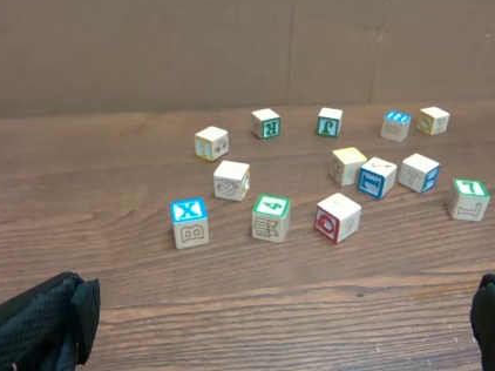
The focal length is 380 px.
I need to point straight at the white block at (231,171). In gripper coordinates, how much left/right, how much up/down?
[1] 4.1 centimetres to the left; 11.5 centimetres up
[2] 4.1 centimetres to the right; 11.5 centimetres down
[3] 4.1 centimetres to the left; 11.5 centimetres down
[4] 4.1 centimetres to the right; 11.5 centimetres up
[3] 4.1 centimetres to the left; 11.5 centimetres down
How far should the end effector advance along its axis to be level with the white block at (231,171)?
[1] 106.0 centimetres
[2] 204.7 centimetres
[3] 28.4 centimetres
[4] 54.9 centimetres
[3] 28.4 centimetres
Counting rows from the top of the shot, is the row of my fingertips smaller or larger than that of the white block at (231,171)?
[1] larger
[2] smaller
[1] larger
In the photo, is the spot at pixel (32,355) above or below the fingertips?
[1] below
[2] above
[1] below
